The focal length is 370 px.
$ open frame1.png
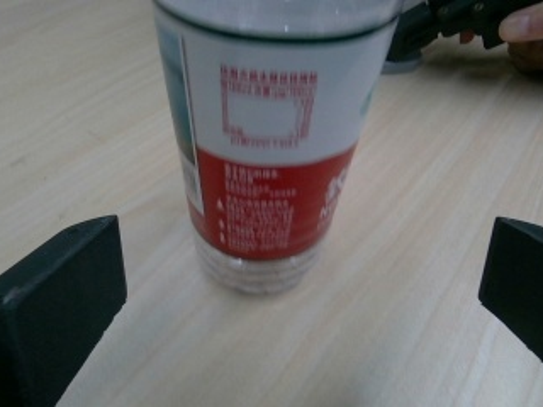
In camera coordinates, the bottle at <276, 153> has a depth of 104 millimeters.
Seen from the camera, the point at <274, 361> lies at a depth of 156 millimeters.
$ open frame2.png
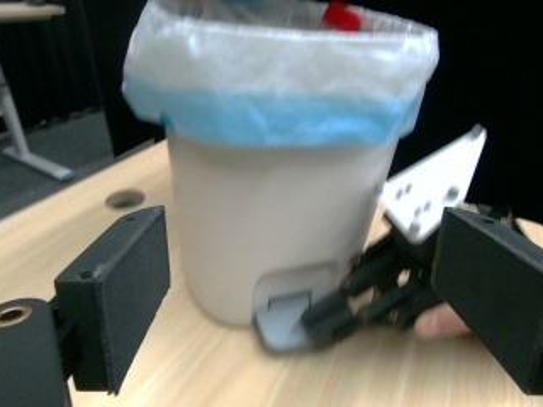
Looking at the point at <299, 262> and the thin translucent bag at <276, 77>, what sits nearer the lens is the thin translucent bag at <276, 77>.
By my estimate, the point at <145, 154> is 589 millimeters from the camera.
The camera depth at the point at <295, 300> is 327 millimeters.
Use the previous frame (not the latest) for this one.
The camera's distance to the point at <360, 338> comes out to 162 millimeters.
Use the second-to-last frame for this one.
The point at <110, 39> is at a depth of 322 millimeters.
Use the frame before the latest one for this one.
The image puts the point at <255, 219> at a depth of 126 millimeters.
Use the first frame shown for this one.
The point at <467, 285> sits 179 millimeters from the camera.
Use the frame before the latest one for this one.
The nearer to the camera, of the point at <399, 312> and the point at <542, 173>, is the point at <399, 312>.
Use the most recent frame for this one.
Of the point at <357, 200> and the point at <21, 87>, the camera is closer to the point at <357, 200>.
